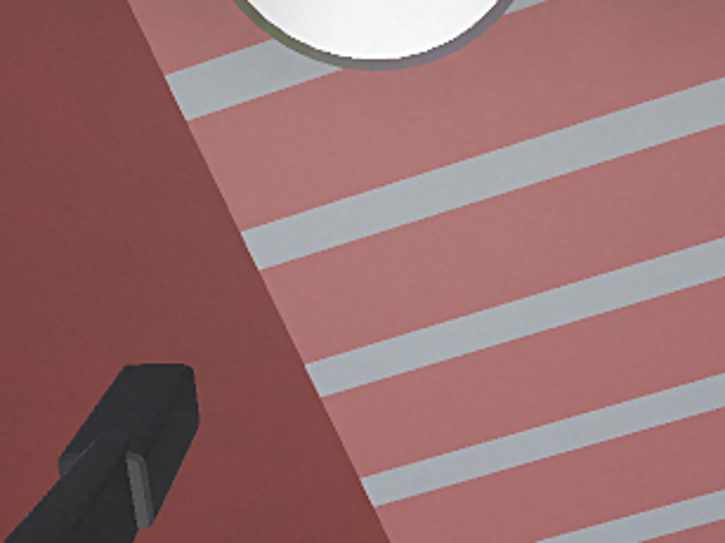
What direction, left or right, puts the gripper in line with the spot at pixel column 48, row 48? Left!
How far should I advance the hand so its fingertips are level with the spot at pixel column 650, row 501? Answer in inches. 5.4in.
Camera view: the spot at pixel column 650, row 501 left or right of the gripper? I'm going with right.
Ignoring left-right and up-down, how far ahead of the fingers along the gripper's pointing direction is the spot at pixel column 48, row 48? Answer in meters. Around 0.127m to go.
